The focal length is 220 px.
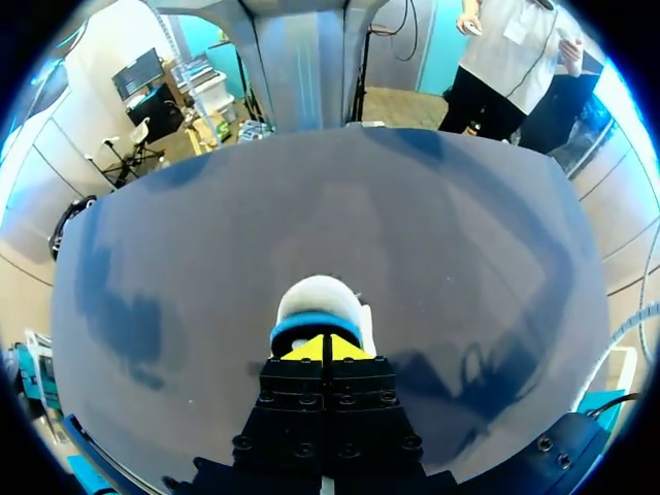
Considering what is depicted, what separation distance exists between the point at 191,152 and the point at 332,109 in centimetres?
149.2

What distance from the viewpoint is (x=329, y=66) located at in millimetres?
429

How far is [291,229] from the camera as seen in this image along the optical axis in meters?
0.27

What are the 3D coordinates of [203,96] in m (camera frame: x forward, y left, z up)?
(1.152, 0.963, 1.205)

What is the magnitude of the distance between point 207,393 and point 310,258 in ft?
0.69

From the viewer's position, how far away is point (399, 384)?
0.640 feet

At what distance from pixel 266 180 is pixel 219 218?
87 millimetres

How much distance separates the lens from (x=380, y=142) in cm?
32.3

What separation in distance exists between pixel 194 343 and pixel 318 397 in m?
0.23

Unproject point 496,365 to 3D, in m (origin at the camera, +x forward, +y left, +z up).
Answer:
(0.190, -0.217, -0.146)

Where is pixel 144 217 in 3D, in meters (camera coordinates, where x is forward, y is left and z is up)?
(0.285, 0.330, 0.064)

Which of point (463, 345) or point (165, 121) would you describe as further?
point (165, 121)

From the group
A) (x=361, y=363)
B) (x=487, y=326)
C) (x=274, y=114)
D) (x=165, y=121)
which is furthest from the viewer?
(x=165, y=121)

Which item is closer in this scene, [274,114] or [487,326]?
[487,326]

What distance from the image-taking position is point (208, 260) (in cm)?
25.3

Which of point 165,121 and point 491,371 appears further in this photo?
point 165,121

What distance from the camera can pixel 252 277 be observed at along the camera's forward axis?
244 mm

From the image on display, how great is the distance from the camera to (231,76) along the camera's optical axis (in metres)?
1.38

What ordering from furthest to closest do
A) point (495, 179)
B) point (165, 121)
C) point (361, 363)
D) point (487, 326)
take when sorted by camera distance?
1. point (165, 121)
2. point (495, 179)
3. point (487, 326)
4. point (361, 363)

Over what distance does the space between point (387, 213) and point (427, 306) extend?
0.13 meters

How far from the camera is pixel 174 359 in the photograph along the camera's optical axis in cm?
20.3

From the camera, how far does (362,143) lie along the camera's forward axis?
0.32 metres

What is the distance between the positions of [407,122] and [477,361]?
1.80m
